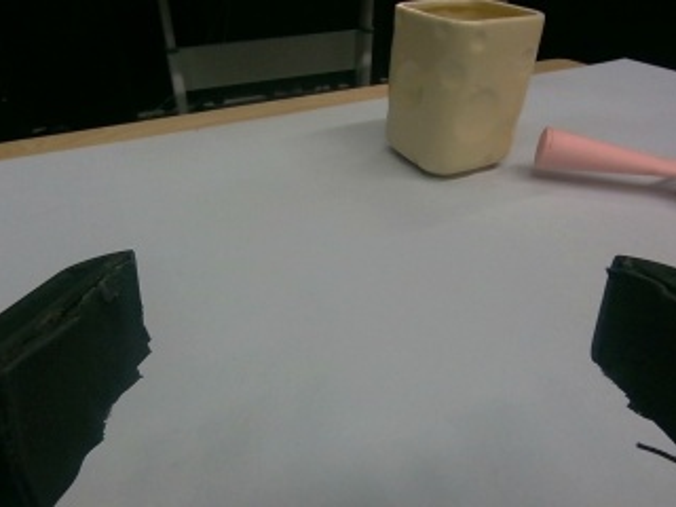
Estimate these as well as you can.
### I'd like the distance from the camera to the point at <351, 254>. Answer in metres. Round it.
0.28 metres

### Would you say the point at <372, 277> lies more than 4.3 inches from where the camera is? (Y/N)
Y

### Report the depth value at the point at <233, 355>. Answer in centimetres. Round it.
21 centimetres

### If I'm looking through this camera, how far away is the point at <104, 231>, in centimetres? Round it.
29 centimetres

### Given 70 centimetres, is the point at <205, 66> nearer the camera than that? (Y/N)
N

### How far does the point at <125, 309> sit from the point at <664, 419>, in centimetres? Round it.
9 centimetres

